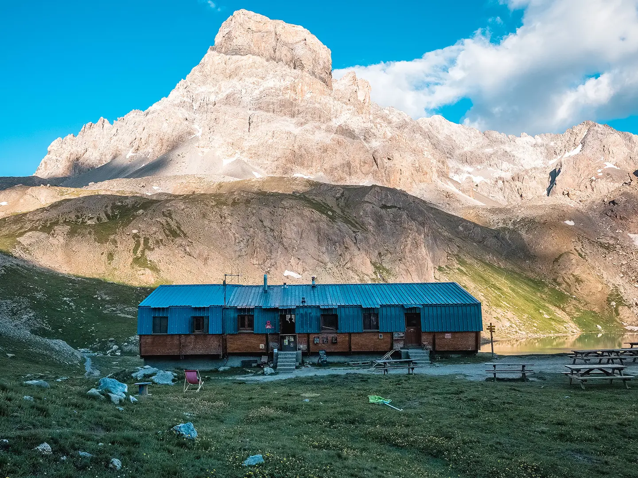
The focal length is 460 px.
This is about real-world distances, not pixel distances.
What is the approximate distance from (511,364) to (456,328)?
32.9 ft

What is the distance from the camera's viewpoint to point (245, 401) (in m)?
26.0

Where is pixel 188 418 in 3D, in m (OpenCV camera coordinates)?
(-5.63, 7.77, 19.42)

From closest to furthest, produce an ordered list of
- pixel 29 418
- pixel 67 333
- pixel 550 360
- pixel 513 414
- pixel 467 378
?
pixel 29 418, pixel 513 414, pixel 467 378, pixel 550 360, pixel 67 333

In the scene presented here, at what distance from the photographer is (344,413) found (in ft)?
74.0

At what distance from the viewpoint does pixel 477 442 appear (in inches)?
718

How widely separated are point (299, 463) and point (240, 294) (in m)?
37.5

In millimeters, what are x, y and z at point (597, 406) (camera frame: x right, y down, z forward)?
(13848, 8377, 24093)

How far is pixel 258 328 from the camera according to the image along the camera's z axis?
158 ft

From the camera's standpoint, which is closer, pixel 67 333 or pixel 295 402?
pixel 295 402

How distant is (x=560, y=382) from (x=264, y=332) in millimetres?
27145

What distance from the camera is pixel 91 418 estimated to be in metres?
15.5

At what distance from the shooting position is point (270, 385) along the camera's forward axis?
3362 centimetres

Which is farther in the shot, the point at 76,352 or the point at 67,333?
the point at 67,333

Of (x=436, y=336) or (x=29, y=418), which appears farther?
(x=436, y=336)

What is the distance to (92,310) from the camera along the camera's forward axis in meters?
73.9

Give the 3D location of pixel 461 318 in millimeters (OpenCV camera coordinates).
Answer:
(15124, 8541, 50369)

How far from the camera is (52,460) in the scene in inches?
444

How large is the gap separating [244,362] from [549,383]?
28058 millimetres

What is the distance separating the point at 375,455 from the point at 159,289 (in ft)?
134

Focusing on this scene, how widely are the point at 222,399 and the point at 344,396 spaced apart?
23.6 feet

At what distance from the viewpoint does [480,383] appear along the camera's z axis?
31.8 metres

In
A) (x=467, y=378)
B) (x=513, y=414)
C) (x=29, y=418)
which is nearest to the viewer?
(x=29, y=418)
